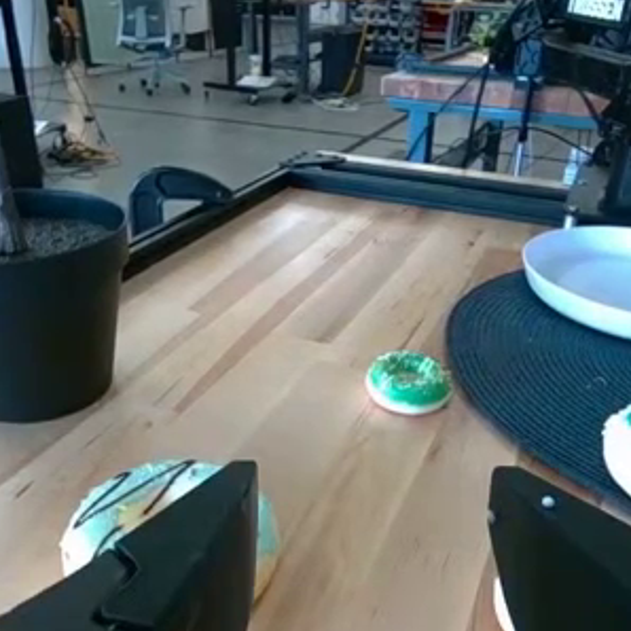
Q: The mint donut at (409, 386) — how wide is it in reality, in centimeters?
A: Around 4.8 cm across.
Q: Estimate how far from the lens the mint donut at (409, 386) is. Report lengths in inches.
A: Maybe 15.3 in.
